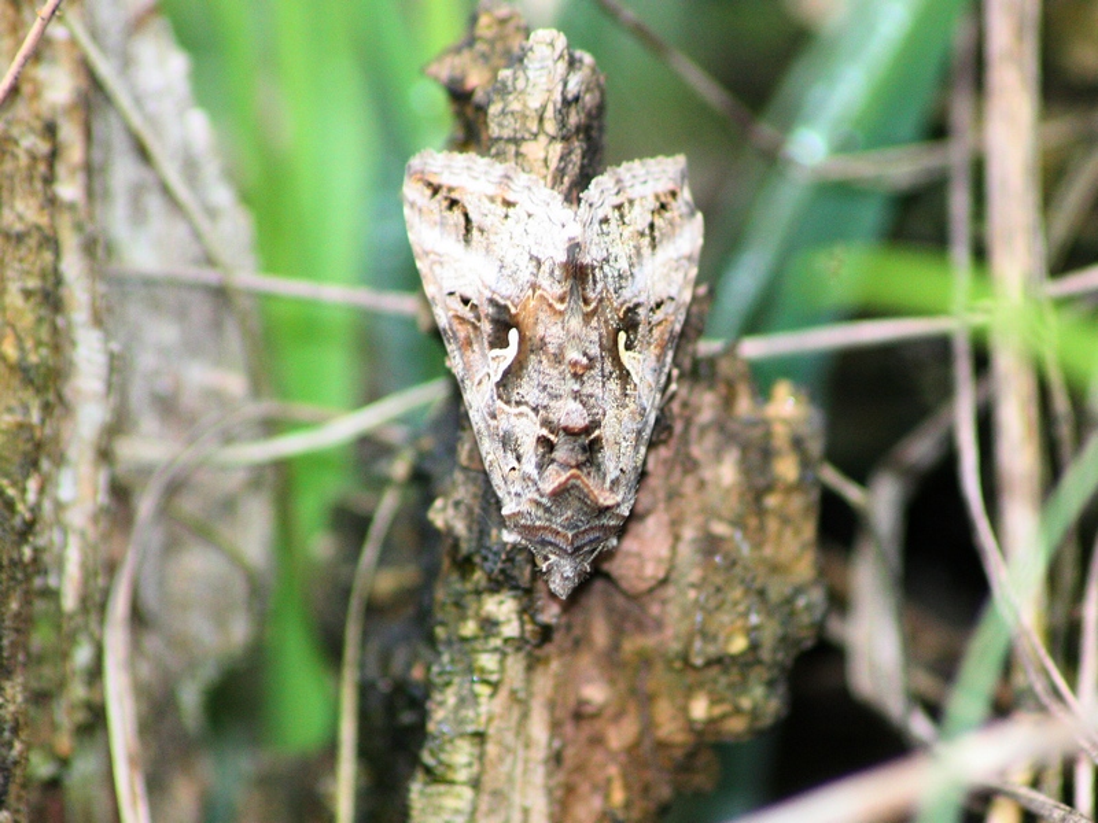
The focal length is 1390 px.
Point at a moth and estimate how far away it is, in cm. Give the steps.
Pixel: (556, 332)
Endpoints: (531, 176), (581, 579)
Apparent size = √((581 − 531)² + (579 − 176)²) = 406 px
Actual size ≈ 1.9 cm
Depth = focal length × actual size / apparent size = 1390 × 1.9 / 406 = 6.5 cm
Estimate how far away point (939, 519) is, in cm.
10.0
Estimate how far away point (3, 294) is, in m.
0.067
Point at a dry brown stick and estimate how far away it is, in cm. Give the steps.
Pixel: (177, 194)
Endpoints: (73, 15), (268, 391)
Apparent size = √((268 − 73)² + (391 − 15)²) = 424 px
Actual size ≈ 2.5 cm
Depth = focal length × actual size / apparent size = 1390 × 2.5 / 424 = 8.2 cm
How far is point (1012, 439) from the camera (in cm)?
7.8
